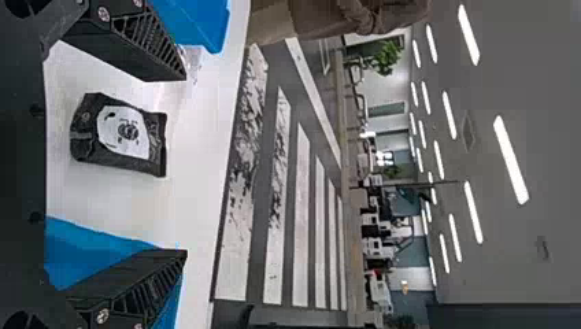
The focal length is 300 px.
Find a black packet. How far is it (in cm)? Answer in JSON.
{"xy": [118, 133], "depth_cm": 32.2}
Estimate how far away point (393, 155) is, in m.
8.890
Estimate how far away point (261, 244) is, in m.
2.519
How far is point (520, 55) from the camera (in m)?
3.590
